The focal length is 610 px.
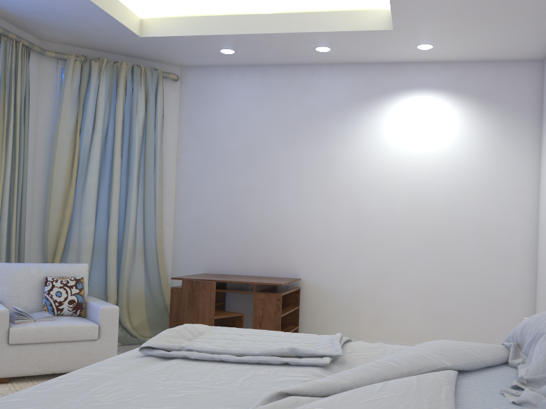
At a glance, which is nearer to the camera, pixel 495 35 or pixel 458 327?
pixel 495 35

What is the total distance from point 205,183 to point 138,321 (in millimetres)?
1367

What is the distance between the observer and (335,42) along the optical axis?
191 inches

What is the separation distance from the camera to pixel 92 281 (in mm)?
5250

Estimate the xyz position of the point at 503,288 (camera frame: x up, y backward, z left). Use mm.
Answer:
(-694, -4984, -1899)

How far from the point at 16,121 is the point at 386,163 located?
2.99 m

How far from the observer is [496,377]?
2053 millimetres

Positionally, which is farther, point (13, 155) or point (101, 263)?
point (101, 263)

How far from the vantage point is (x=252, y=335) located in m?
2.51

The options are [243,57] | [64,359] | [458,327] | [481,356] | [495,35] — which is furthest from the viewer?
[243,57]

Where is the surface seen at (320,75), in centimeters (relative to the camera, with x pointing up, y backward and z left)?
(114, -547, -42)

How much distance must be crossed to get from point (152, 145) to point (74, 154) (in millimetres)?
674

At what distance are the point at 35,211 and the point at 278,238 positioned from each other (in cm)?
204

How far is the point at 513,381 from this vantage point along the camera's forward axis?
1895mm

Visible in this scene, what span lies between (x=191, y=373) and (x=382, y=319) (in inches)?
141

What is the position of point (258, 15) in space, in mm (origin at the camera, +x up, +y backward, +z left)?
(1442, -4754, 110)

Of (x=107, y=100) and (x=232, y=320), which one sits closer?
(x=232, y=320)

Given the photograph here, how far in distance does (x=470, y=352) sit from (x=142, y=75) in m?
4.13

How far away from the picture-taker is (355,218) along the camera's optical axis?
17.4 feet

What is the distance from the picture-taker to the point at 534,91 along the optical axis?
5026 mm

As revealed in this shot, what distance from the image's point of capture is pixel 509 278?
498 cm

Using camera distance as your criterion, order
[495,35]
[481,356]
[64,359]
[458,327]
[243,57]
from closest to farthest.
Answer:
[481,356]
[64,359]
[495,35]
[458,327]
[243,57]

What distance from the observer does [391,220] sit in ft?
17.2
